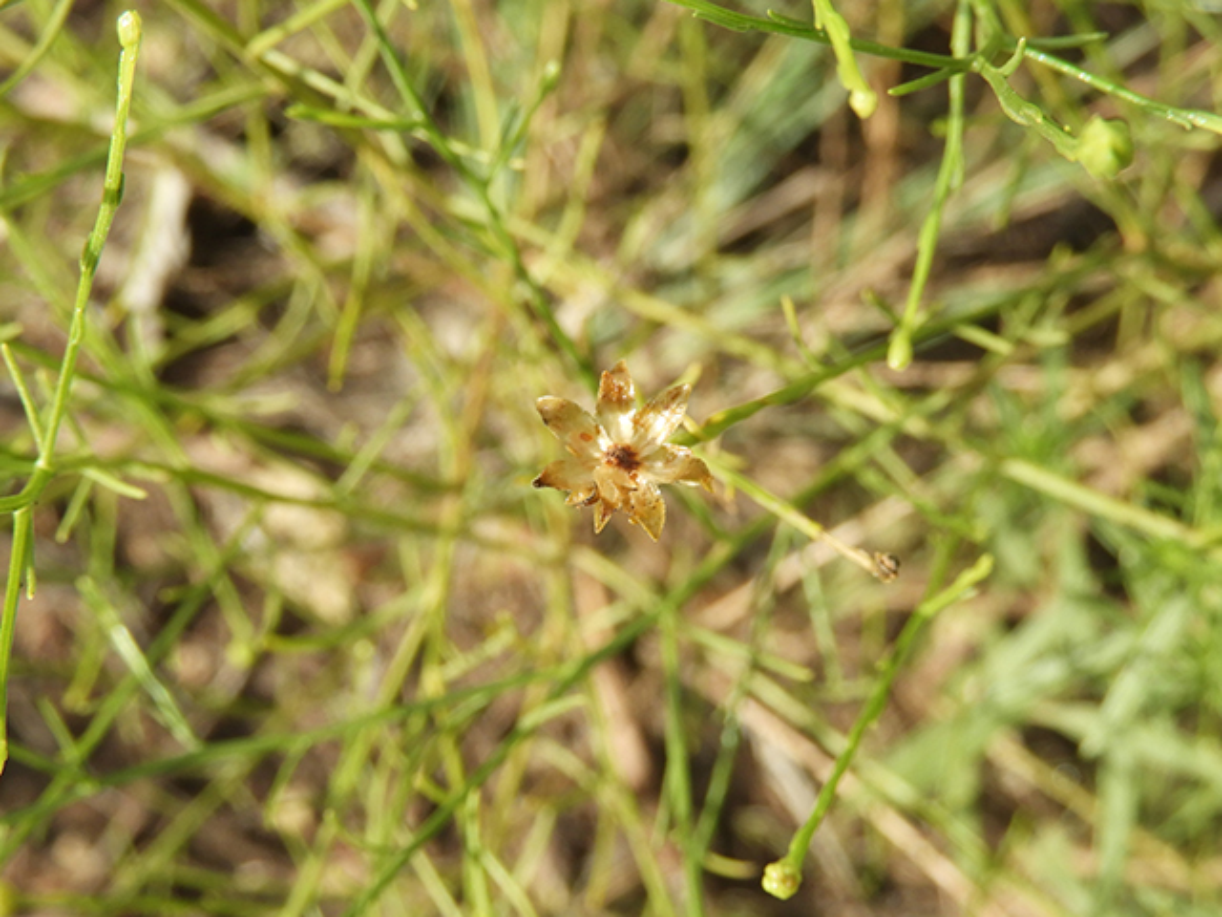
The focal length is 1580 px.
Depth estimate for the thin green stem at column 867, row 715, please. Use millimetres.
98
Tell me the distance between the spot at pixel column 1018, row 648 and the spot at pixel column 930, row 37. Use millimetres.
64
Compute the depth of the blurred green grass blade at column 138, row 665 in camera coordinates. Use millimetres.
123
